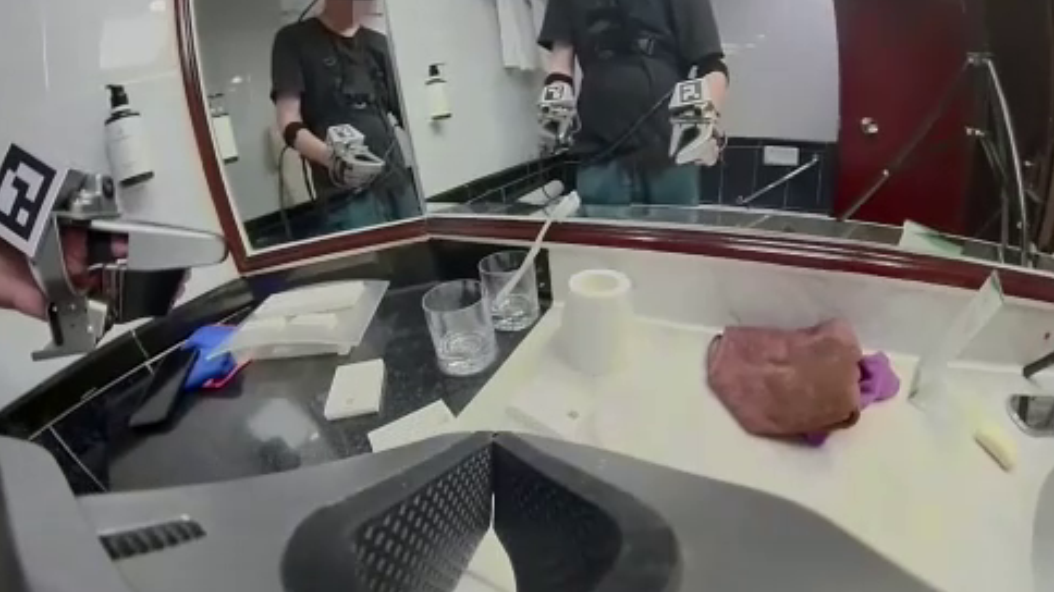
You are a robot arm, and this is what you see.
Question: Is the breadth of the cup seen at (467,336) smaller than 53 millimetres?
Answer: No

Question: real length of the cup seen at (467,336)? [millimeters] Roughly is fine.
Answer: 115

